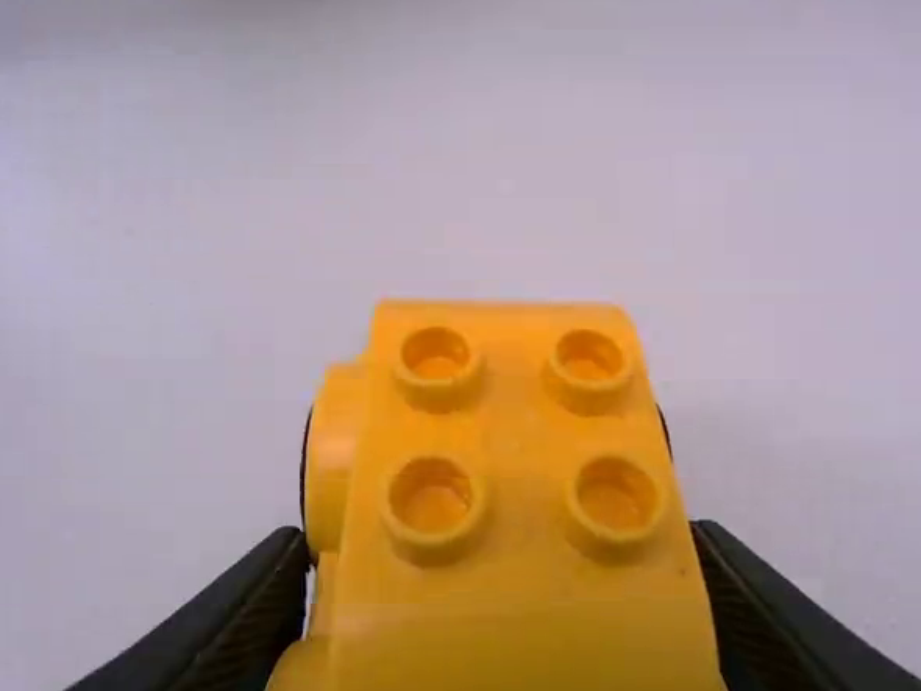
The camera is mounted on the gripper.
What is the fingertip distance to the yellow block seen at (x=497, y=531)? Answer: Around 34 mm.
